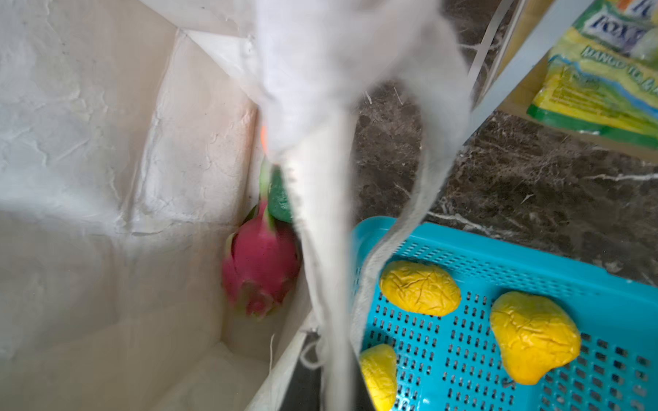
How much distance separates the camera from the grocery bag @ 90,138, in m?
roughly 0.167 metres
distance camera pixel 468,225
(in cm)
roughly 30.9 centimetres
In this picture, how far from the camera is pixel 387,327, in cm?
roughly 30.9 centimetres
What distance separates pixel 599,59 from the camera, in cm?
roughly 13.5 centimetres
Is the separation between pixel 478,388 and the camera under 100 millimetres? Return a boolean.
false
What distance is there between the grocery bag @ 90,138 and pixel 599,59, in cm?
roughly 31.7 centimetres
